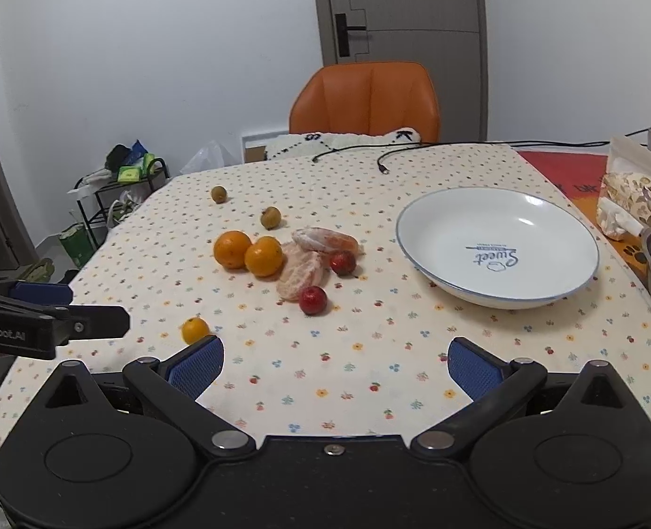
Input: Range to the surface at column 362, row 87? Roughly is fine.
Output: about 101 cm
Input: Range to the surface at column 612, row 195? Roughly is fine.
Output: about 37 cm
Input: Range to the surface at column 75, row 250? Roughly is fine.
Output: about 190 cm
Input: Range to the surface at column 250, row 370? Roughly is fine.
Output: about 26 cm
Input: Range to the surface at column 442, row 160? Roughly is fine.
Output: about 59 cm
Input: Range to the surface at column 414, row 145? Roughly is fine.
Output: about 68 cm
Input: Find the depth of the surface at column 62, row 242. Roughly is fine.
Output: about 185 cm
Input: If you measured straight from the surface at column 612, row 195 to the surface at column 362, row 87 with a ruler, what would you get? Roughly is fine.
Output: about 85 cm
